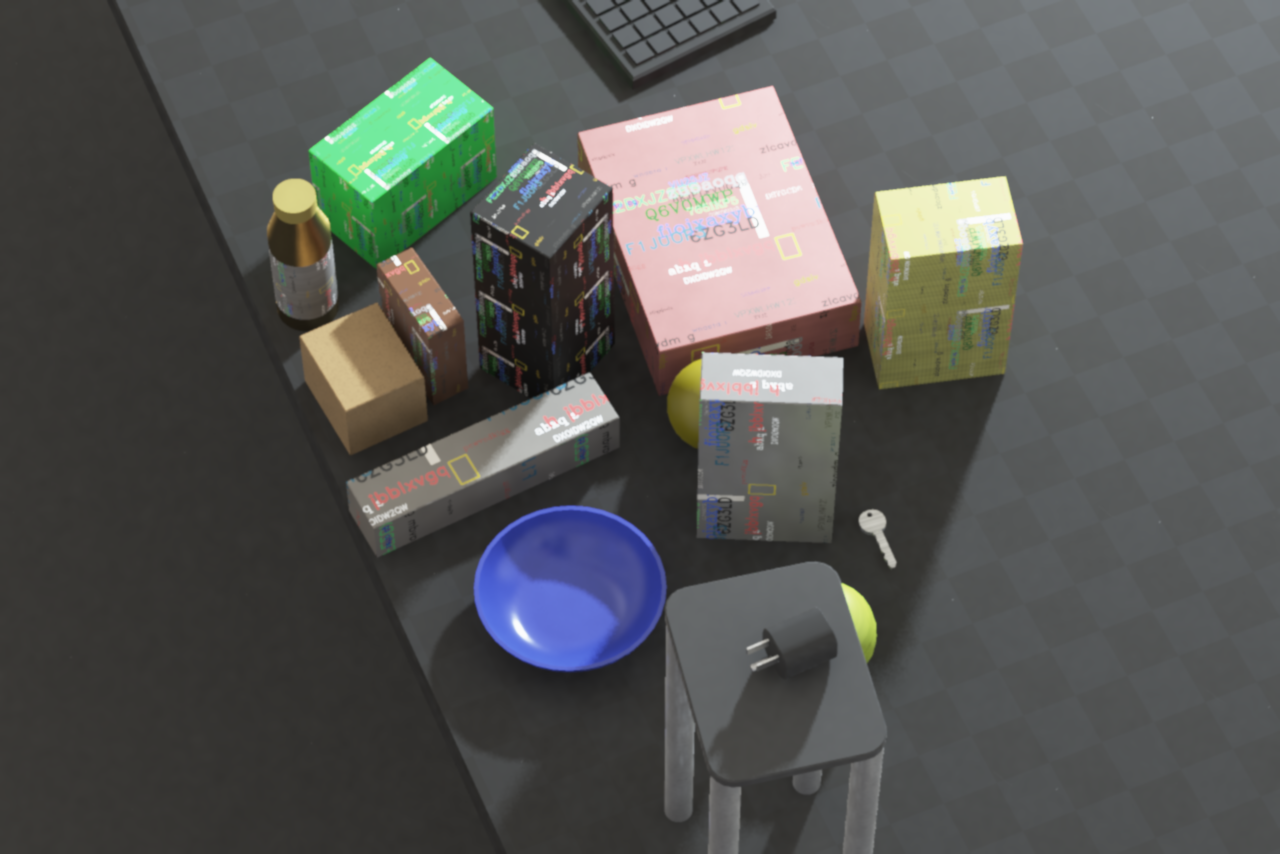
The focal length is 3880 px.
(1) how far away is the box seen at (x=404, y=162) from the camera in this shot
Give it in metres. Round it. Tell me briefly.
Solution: Estimated at 2.8 metres.
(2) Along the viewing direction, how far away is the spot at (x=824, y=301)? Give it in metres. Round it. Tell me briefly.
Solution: Somewhere near 2.8 metres.
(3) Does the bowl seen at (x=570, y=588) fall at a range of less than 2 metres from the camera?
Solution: Nope.
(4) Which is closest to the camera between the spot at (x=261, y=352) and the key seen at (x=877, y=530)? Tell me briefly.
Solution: I'd say the key seen at (x=877, y=530).
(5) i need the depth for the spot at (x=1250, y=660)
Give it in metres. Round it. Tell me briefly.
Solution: Maybe 2.7 metres.
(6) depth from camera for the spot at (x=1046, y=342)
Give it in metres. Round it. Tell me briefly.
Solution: The camera is 2.8 metres from the spot at (x=1046, y=342).
